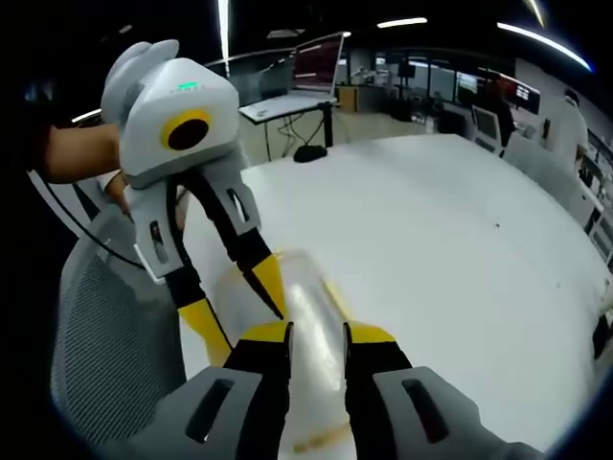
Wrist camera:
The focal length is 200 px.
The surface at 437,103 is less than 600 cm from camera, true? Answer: yes
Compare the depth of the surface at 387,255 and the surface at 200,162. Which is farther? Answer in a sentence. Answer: The farther one is the surface at 387,255.
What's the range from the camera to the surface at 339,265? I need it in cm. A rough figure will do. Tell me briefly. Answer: Looks like 27 cm.
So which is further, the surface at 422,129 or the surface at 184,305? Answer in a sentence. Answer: The surface at 422,129 is the more distant one.
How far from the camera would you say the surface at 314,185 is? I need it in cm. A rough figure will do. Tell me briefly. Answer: 43 cm.
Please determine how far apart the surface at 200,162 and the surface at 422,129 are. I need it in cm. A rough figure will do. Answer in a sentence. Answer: They're about 433 cm apart.
